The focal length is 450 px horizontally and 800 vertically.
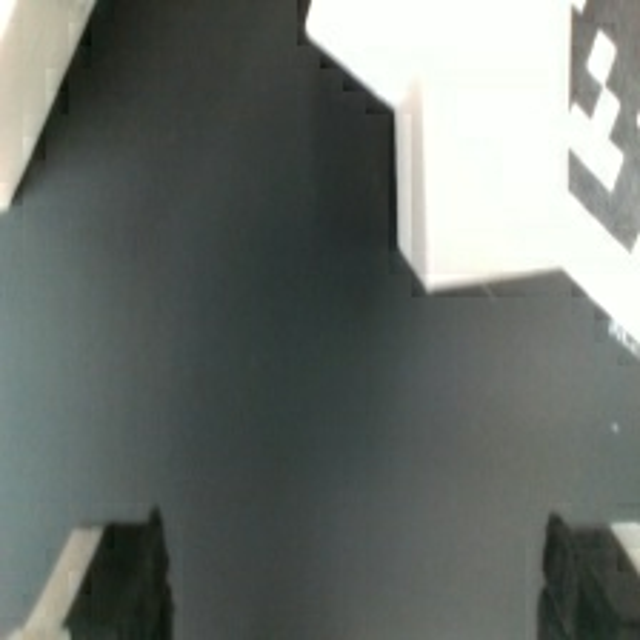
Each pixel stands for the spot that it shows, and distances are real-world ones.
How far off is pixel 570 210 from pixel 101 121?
0.129 m

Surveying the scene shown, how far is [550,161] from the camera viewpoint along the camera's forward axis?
0.096 m

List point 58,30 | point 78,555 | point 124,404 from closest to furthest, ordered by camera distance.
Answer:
1. point 78,555
2. point 58,30
3. point 124,404

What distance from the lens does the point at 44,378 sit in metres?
0.129

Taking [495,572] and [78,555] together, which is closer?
[78,555]

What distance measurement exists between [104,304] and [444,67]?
96mm

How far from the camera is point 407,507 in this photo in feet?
0.459

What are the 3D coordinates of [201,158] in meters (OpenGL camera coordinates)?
(-0.033, 0.024, -0.122)

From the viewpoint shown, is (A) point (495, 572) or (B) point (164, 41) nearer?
(B) point (164, 41)

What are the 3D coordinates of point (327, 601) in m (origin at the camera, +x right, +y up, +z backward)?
(0.001, -0.051, -0.144)

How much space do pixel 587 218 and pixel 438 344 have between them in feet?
0.151

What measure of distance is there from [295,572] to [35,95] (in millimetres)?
103

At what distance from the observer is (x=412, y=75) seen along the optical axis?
0.397ft

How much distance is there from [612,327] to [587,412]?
0.64 inches

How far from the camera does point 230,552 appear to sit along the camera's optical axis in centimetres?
13.9

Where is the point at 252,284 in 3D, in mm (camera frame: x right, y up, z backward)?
(-20, 5, -128)

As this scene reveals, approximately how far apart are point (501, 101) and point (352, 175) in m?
0.042

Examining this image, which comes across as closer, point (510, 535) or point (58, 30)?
point (58, 30)

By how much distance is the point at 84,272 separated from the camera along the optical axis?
0.125m

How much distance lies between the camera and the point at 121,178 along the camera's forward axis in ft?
0.400

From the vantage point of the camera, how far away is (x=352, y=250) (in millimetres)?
127

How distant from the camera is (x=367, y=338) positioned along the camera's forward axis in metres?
0.131

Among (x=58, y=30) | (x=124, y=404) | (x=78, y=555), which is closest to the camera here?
(x=78, y=555)
